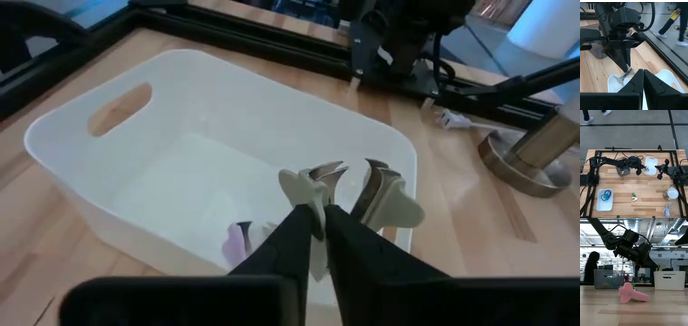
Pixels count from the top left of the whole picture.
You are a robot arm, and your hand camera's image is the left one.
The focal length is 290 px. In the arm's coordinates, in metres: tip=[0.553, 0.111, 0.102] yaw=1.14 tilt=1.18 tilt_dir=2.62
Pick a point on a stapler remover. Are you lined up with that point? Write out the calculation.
Stapler remover: pixel (385, 196)
Where the gripper would land if lowered straight down: (275, 320)
Gap right in the picture ≈ 0.029 m
Gap up in the picture ≈ 0.013 m
Picture right, in the arm's axes = (cos(yaw), sin(yaw)) = (cos(1.14), sin(1.14)) = (0.418, 0.909)
Picture up, in the arm's axes = (-sin(yaw), cos(yaw)) = (-0.909, 0.418)
Move = gap right × picture right + gap up × picture up = 0.029 × (0.418, 0.909) + 0.013 × (-0.909, 0.418) = (0.000, 0.032) m
Target = tip + move = (0.553, 0.111) + (0.000, 0.032) = (0.553, 0.143) m
Length of the move = √(0.000² + 0.032²) = 0.032 m
Lined up (within 0.02 m)? 0.032 ≥ 0.02, so no
